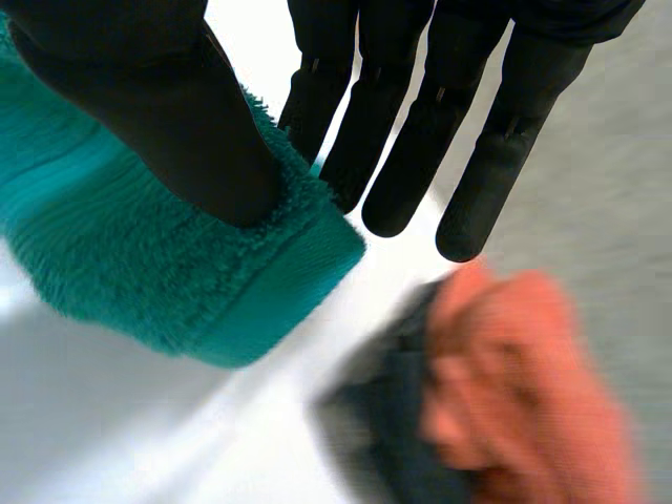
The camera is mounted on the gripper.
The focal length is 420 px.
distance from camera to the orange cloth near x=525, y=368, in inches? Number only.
8.5

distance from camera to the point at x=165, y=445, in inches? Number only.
8.3

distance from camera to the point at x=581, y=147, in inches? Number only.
20.8

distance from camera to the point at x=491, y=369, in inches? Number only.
8.7

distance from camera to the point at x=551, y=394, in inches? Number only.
8.3

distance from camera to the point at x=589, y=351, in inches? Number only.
23.9

